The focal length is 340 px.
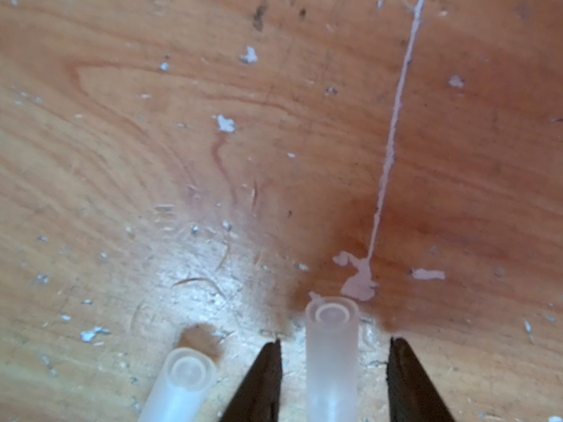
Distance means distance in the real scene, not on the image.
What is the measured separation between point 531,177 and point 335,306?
0.067 m

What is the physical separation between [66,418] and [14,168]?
0.079m

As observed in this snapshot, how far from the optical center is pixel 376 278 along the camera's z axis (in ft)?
0.332

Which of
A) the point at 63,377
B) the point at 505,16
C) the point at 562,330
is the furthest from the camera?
the point at 63,377

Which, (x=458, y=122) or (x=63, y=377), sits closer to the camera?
(x=458, y=122)

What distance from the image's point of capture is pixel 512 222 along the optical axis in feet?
0.294

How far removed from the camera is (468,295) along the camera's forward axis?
99mm

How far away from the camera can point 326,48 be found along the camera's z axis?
0.082 m

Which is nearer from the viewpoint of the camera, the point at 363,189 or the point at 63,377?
the point at 363,189

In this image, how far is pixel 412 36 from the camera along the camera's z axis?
0.078m

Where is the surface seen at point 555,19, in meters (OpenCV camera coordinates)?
(0.070, -0.046, 0.071)

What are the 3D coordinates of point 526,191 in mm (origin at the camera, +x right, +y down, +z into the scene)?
(70, -5, 86)

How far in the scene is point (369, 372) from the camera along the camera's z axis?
112 millimetres

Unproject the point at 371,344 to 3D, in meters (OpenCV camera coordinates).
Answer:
(0.029, 0.039, 0.109)

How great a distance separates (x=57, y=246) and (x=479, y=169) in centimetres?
12.4

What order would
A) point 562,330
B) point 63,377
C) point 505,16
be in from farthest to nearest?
point 63,377
point 562,330
point 505,16

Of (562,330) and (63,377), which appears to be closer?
(562,330)

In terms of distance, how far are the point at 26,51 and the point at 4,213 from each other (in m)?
0.044

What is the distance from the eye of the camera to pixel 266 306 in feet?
0.359

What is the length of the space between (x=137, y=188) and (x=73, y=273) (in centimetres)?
3.3

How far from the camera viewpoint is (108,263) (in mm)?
112

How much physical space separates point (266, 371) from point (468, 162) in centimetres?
7.2

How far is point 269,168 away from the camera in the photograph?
9.5 centimetres
